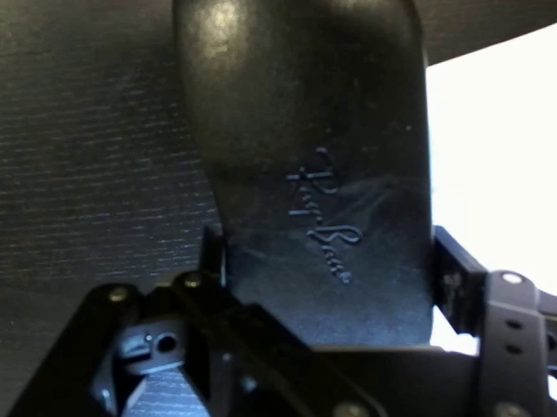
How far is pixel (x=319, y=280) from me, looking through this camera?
about 15.4 cm

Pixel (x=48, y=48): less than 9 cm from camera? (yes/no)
no

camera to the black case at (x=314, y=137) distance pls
about 13.6 cm

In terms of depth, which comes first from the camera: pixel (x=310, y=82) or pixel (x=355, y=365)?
pixel (x=355, y=365)

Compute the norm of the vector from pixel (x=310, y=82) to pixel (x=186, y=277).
about 6.5 cm

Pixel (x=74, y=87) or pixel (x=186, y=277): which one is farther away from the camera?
pixel (x=74, y=87)

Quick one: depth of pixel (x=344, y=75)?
about 12.9 cm

